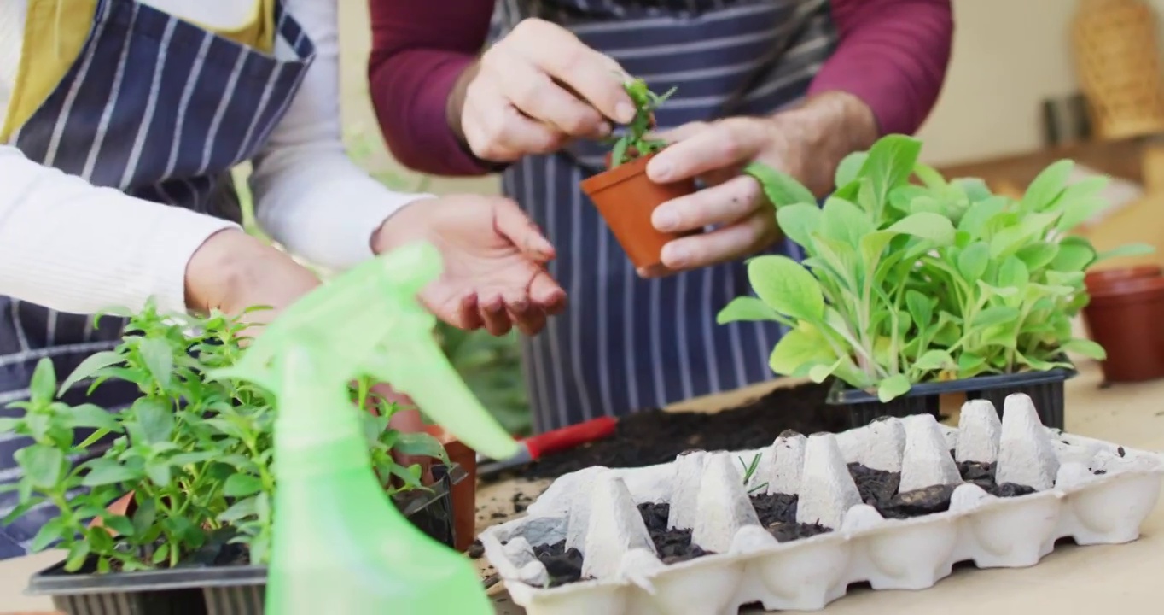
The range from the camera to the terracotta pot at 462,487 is 97.9 cm.
